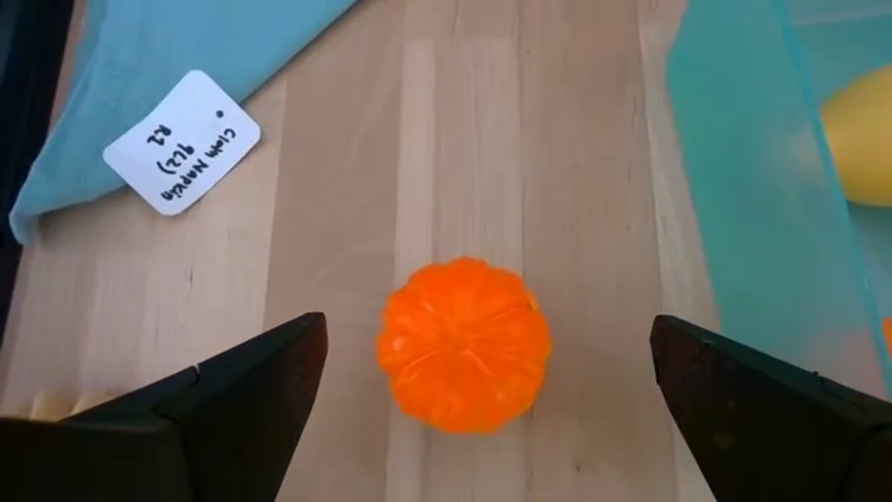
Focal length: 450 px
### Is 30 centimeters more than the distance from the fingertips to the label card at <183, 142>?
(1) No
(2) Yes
2

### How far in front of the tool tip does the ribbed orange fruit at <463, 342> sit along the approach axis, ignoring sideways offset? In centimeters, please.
0.7 centimeters

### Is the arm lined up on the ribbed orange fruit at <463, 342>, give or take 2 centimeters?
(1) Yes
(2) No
1

